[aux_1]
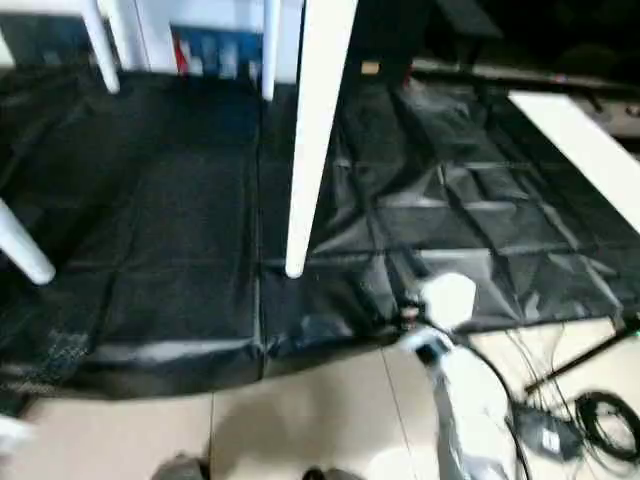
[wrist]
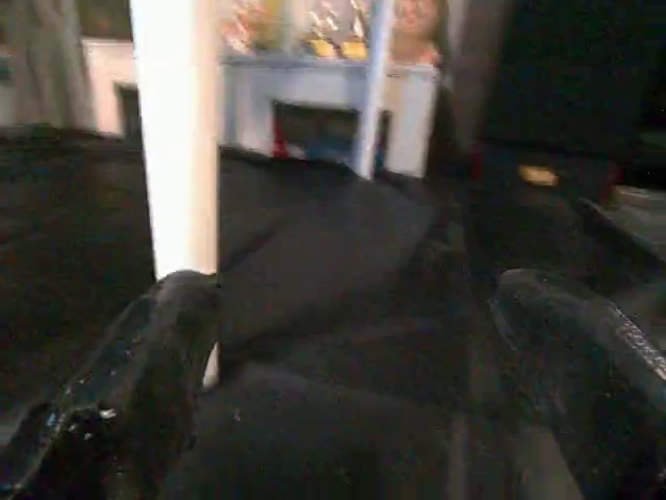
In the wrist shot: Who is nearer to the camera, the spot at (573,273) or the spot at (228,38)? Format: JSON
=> {"answer": "spot at (573,273)"}
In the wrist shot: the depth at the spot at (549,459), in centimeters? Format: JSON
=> {"answer_cm": 18.0}
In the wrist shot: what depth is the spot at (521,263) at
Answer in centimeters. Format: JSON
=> {"answer_cm": 40.7}
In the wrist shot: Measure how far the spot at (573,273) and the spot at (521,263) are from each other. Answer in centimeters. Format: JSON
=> {"answer_cm": 4.9}
